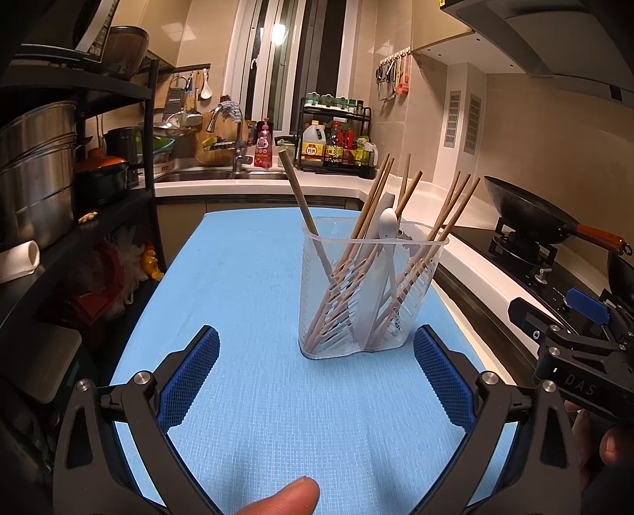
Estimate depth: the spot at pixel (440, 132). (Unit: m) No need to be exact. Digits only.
0.97
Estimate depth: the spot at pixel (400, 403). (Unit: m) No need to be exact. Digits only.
0.22
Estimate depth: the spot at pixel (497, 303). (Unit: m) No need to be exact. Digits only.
0.33
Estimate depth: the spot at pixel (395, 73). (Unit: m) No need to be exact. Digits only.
0.90
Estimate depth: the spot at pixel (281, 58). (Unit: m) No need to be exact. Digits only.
1.13
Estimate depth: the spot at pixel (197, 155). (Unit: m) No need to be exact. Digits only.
1.16
